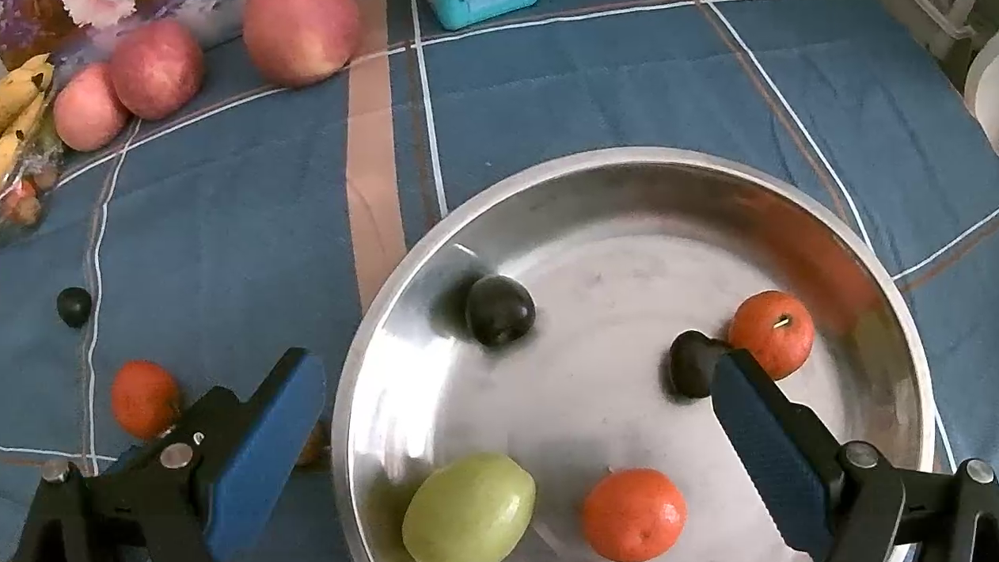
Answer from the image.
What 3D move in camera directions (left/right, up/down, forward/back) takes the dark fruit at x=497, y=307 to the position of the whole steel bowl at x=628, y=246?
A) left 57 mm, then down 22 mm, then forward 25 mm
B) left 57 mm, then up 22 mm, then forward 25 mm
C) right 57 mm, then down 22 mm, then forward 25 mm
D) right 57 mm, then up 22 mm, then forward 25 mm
D
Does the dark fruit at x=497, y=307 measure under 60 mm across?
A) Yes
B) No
A
